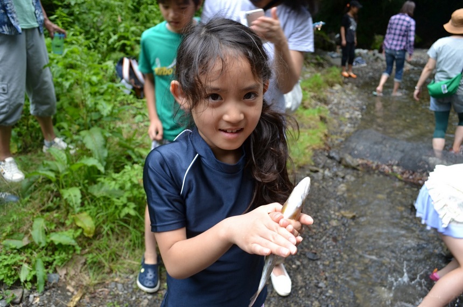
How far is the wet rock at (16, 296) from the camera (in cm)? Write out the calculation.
Opposite edges: (17, 288), (17, 304)
True size ~ 9.3 cm
Size in pixels = 304 - 288 = 16 px
Focal length ~ 370 px
Depth = focal length * true size / size in pixels = 370 * 9.3 / 16 = 215.1 cm
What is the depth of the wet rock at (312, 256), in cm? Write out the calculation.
Opposite edges: (305, 255), (319, 257)
True size ~ 10.5 cm
Size in pixels = sqrt((319 - 305)**2 + (257 - 255)**2) = 14 px
Depth = focal length * true size / size in pixels = 370 * 10.5 / 14 = 277.5 cm
